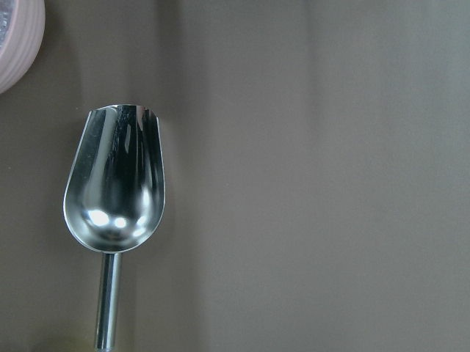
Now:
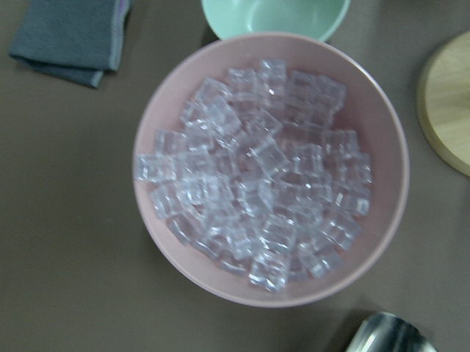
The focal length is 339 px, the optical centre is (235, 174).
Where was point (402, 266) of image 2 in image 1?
[124, 63]
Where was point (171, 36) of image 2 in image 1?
out of view
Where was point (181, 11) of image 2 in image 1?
out of view
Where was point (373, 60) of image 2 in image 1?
out of view
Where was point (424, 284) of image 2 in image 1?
[146, 72]
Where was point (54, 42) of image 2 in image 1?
out of view
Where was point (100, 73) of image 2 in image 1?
out of view
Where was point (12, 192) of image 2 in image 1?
out of view
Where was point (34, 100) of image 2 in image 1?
out of view
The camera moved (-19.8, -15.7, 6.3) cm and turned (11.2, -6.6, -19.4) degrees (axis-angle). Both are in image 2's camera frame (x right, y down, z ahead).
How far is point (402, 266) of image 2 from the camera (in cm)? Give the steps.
Match in image 1: (124, 63)
Lens distortion: small
Without the rotation = (124, 63) rotated by (-11.2, 6.6, 19.4) degrees = (199, 112)
Disparity in x = 199 - 402 = -203 px
Pixels from centre = 199 - 235 = -36 px
Depth = (focal length × move right - pixels from centre × move ahead) / disparity = (339 × (-19.8) - (-36) × 6.3) / (-203) = (-6712.2 - (-226.8)) / (-203) = -6485.4 / (-203) = 31.9 cm
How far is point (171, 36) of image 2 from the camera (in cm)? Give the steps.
Match in image 1: out of view, so can't triangulate
Depth by eye ≈ 38.2 cm
